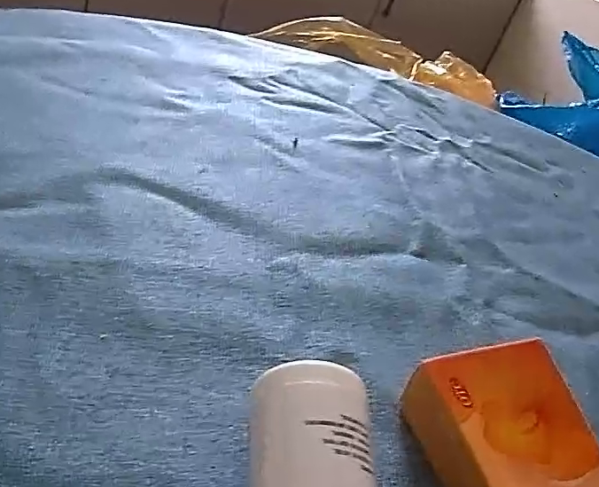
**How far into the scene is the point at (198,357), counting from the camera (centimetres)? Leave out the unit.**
15.6

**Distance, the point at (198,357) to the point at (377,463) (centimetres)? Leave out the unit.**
6.0

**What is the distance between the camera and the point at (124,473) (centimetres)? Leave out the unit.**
12.2

